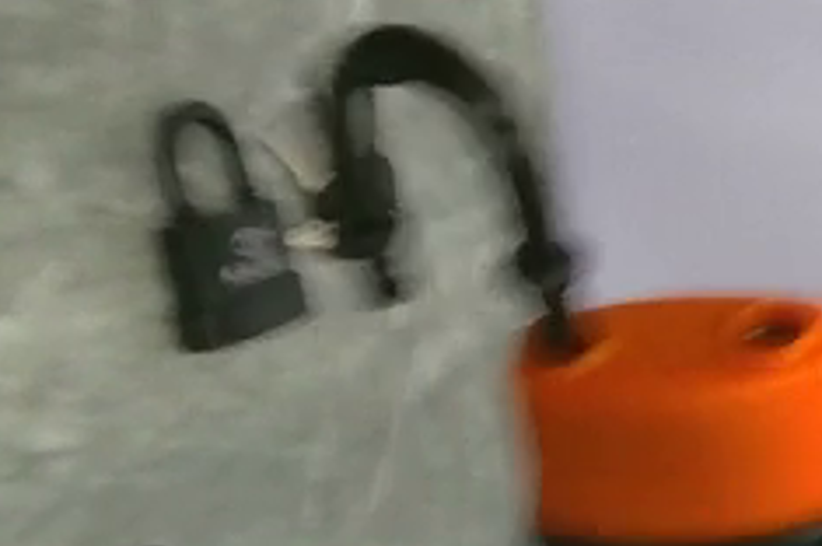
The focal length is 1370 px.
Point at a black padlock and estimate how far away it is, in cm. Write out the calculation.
Position in the image: (236, 285)
Edges: (198, 103), (248, 342)
Size in the image = sqrt((248 - 198)**2 + (342 - 103)**2) = 244 px
Real size ~ 9.2 cm
Distance = focal length * real size / size in the image = 1370 * 9.2 / 244 = 51.7 cm
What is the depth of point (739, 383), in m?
0.16
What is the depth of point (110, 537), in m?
0.48
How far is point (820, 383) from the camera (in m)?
0.17
